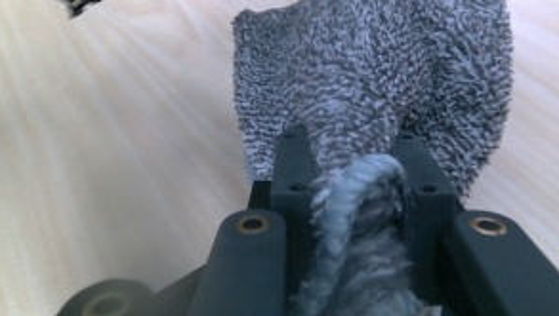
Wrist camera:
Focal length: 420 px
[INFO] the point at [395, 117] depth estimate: 10.4 cm
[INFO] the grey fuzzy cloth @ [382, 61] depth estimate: 10.6 cm
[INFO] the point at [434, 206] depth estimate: 7.6 cm
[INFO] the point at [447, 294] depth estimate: 7.4 cm
